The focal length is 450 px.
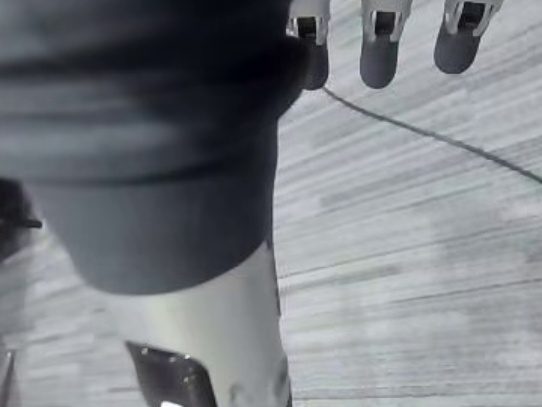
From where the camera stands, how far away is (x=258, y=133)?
0.062m

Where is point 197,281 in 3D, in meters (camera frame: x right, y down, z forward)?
(-0.010, 0.011, 0.067)

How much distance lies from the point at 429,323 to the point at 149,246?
2.043 ft

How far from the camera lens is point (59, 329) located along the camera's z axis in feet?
4.529

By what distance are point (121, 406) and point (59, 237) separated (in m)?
1.198

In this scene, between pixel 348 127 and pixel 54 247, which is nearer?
pixel 348 127

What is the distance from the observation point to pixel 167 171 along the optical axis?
5.8 centimetres

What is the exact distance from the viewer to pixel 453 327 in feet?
1.956

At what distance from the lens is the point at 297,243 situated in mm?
801

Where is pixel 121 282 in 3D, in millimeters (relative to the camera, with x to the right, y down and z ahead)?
(-20, 11, 67)

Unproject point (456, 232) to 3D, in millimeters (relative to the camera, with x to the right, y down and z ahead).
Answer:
(252, 39, 601)

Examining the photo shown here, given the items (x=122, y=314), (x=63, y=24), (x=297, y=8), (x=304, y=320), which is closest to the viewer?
(x=63, y=24)

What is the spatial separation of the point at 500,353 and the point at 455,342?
0.057 m

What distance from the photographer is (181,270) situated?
0.066 meters

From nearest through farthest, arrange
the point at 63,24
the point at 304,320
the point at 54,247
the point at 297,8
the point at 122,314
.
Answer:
the point at 63,24 < the point at 122,314 < the point at 297,8 < the point at 304,320 < the point at 54,247

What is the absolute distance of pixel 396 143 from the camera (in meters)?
0.676

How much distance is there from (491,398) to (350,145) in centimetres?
40.5

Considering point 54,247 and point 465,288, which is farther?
point 54,247

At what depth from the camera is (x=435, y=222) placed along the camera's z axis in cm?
62.4

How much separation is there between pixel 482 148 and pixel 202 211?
0.603 metres

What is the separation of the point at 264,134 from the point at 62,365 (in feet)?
4.799

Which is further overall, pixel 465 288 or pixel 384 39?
pixel 465 288

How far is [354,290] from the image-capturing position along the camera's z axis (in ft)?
2.325
